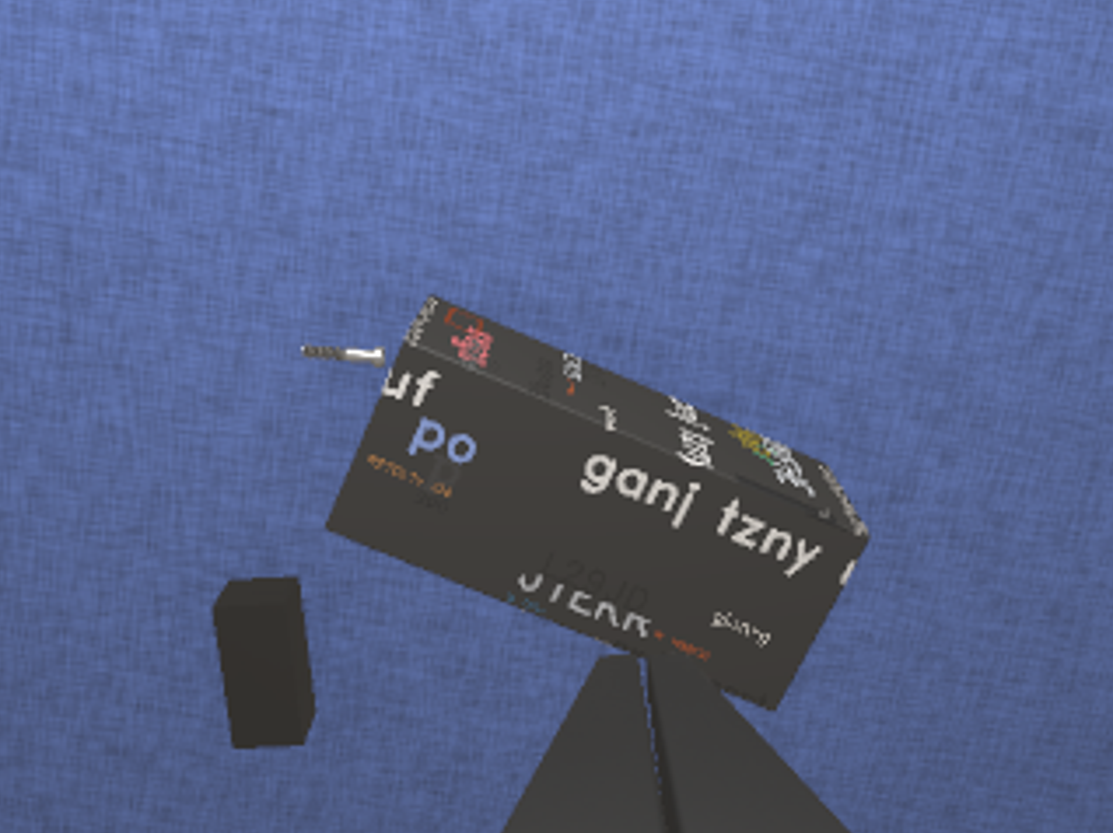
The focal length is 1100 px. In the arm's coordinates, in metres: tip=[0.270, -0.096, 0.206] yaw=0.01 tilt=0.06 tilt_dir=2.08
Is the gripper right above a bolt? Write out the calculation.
Bolt: pixel (348, 355)
Going straight down, the gripper lands at: (593, 239)
Error right in the image ≈ -0.092 m
Error up in the image ≈ -0.042 m
Image right, in the arm's axes = (cos(yaw), sin(yaw)) = (cos(0.01), sin(0.01)) = (1.000, 0.010)
Image up, in the arm's axes = (-sin(yaw), cos(yaw)) = (-0.010, 1.000)
Move = error right × image right + error up × image up = -0.092 × (1.000, 0.010) + (-0.042) × (-0.010, 1.000) = (-0.092, -0.043) m
Target = tip + move = (0.270, -0.096) + (-0.092, -0.043) = (0.178, -0.139) m
Distance to move = √((-0.092)² + (-0.043)²) = 0.102 m
Lined up (within 0.02 m)? 0.102 ≥ 0.02, so no
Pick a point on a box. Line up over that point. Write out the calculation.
Box: pixel (600, 505)
Going straight down, the gripper lands at: (593, 239)
Error right in the image ≈ 0.000 m
Error up in the image ≈ -0.077 m
Image right, in the arm's axes = (cos(yaw), sin(yaw)) = (cos(0.01), sin(0.01)) = (1.000, 0.010)
Image up, in the arm's axes = (-sin(yaw), cos(yaw)) = (-0.010, 1.000)
Move = error right × image right + error up × image up = 0.000 × (1.000, 0.010) + (-0.077) × (-0.010, 1.000) = (0.001, -0.077) m
Target = tip + move = (0.270, -0.096) + (0.001, -0.077) = (0.271, -0.173) m
Distance to move = √(0.001² + (-0.077)²) = 0.077 m
Lined up before moving (within 0.02 m)? 0.077 ≥ 0.02, so no
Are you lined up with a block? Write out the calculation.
Block: pixel (264, 663)
Going straight down, the gripper lands at: (593, 239)
Error right in the image ≈ -0.128 m
Error up in the image ≈ -0.160 m
Image right, in the arm's axes = (cos(yaw), sin(yaw)) = (cos(0.01), sin(0.01)) = (1.000, 0.010)
Image up, in the arm's axes = (-sin(yaw), cos(yaw)) = (-0.010, 1.000)
Move = error right × image right + error up × image up = -0.128 × (1.000, 0.010) + (-0.160) × (-0.010, 1.000) = (-0.126, -0.161) m
Target = tip + move = (0.270, -0.096) + (-0.126, -0.161) = (0.144, -0.257) m
Distance to move = √((-0.126)² + (-0.161)²) = 0.204 m
Lined up (within 0.02 m)? 0.204 ≥ 0.02, so no
